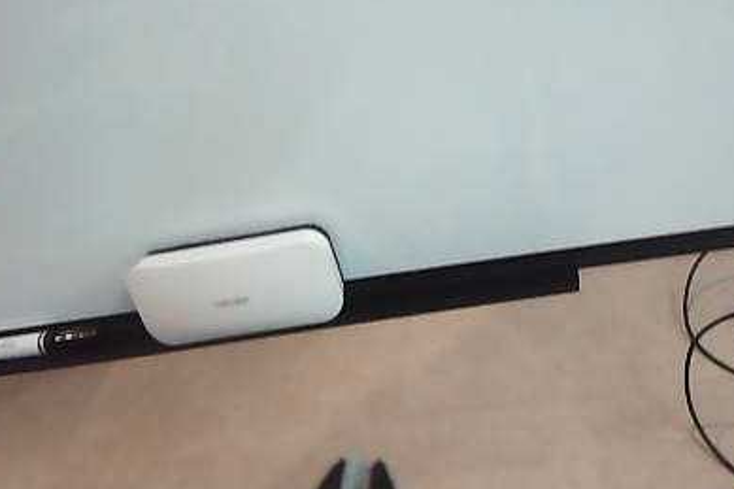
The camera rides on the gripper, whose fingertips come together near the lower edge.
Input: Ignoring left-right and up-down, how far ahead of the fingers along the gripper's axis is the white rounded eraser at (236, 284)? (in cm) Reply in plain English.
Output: To be level with the white rounded eraser at (236, 284), the gripper must still advance 33.2 cm.
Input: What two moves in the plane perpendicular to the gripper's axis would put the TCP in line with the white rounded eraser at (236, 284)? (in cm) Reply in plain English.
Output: The alignment correction needed for the white rounded eraser at (236, 284) in the gripper's frame is 12.1 cm to the left and 26.3 cm down.
